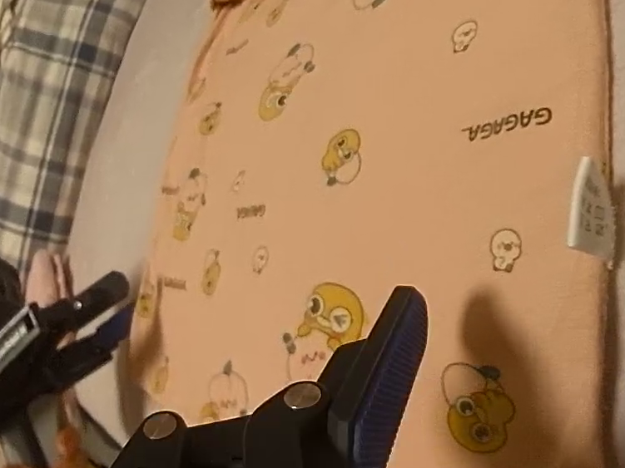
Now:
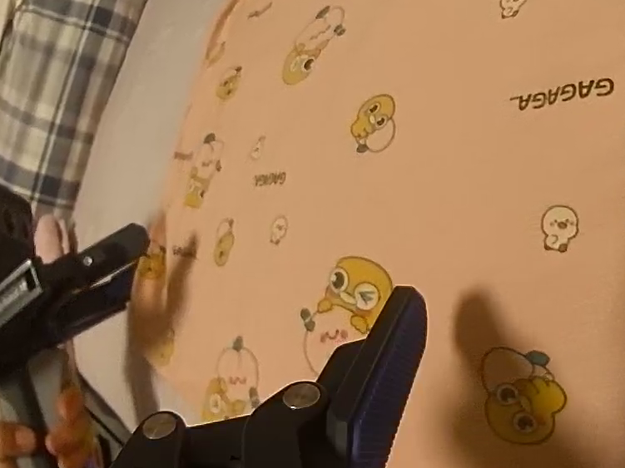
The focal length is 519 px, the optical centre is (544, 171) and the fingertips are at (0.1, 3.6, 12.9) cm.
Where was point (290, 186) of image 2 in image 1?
[269, 218]
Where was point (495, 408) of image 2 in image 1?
[456, 419]
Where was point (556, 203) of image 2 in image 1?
[502, 226]
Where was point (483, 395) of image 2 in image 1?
[445, 407]
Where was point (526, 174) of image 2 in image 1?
[475, 200]
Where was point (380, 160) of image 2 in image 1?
[348, 191]
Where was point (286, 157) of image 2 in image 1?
[265, 190]
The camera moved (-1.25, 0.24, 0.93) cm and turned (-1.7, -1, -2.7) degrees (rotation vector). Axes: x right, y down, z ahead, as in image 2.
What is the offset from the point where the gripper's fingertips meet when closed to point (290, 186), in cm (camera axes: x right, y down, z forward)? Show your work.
In image 1: (269, 218)
Lens distortion: too large to triangulate
Depth by eye ≈ 20.1 cm
Right of the camera ≈ -10.7 cm
Down from the camera ≈ 0.6 cm
From the fingertips = (right, down, depth) − fingertips = (-10.7, 0.6, 20.1) − (0.1, 3.6, 12.9) = (-10.8, -3.0, 7.2) cm
Between the fingers? no
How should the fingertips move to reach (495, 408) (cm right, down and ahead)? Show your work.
In image 1: (456, 419)
Lens distortion: too large to triangulate
Depth by eye ≈ 12.1 cm
Right of the camera ≈ -1.2 cm
Down from the camera ≈ 6.0 cm
From the fingertips = (right, down, depth) − fingertips = (-1.2, 6.0, 12.1) − (0.1, 3.6, 12.9) = (-1.3, 2.4, -0.8) cm
Between the fingers? no
